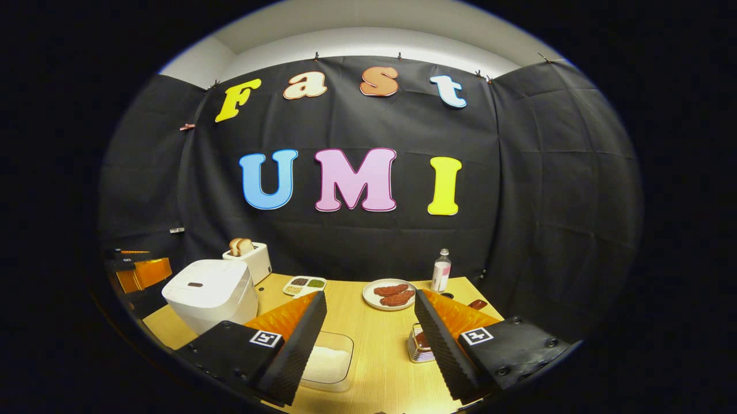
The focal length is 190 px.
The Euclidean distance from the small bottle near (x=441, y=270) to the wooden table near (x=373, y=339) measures 36.7 centimetres.
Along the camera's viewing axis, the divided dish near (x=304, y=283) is 68.4 centimetres out.
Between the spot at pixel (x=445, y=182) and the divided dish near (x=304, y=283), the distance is 82.7 centimetres.
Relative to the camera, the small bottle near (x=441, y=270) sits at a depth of 61.0 centimetres.
